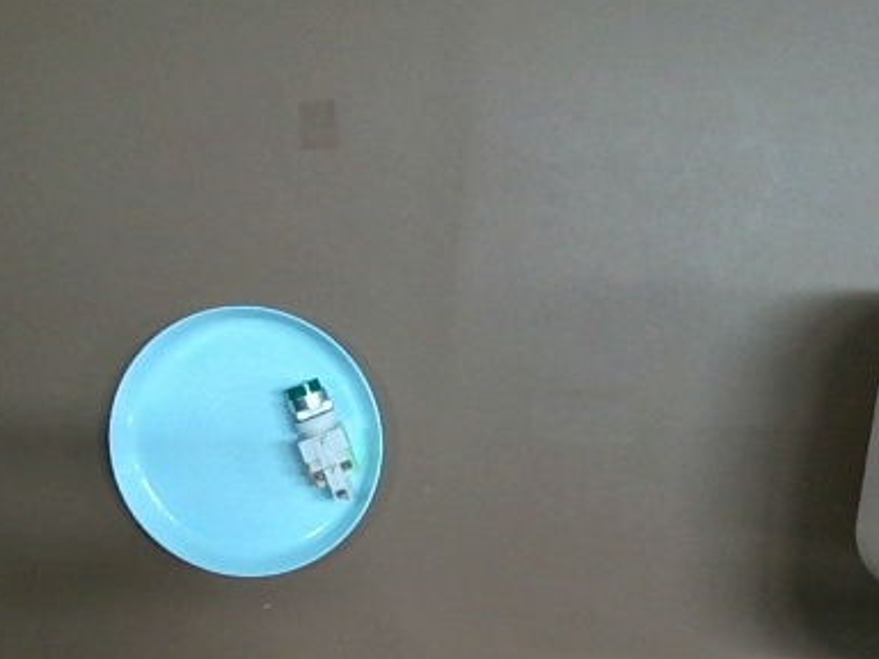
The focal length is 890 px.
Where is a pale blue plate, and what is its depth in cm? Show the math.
Pixel: (202, 440)
Opposite edges: (108, 441), (381, 441)
Apparent size = 381 - 108 = 273 px
Physical size ~ 18.4 cm
Distance from the camera = focal length * physical size / apparent size = 890 * 18.4 / 273 = 60.0 cm
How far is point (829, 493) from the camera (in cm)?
59.6
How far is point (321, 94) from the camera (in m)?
0.57
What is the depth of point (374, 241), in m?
0.58
